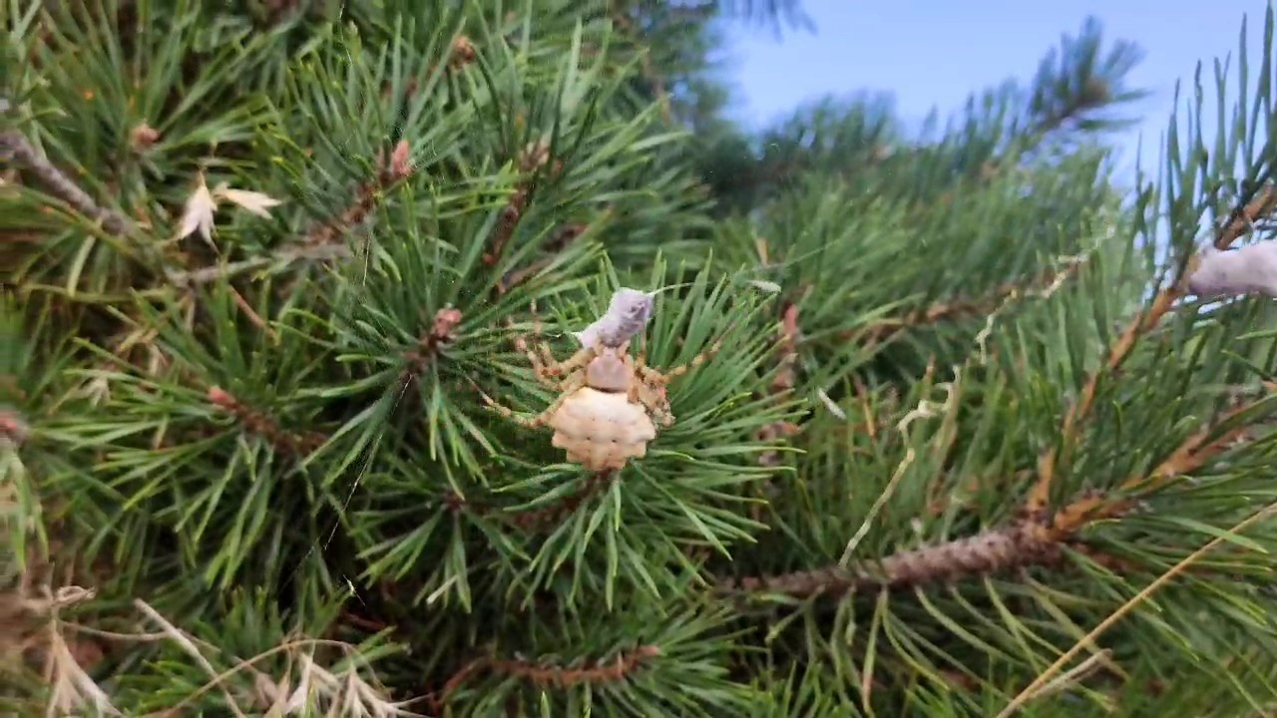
Input: Estimate how far from the lens the white silk wrapped prey at (620, 318) is. Answer in centimeters. Answer in JSON.
Output: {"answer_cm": 18.2}
Input: What depth would a depth sensor at the camera report for the surface at (677, 482) in centimeters? Answer in JSON.
Output: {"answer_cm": 20.4}
Input: I need to know: is the surface at (659, 352) over 10 cm from the camera? Answer in JSON.
Output: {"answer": true}
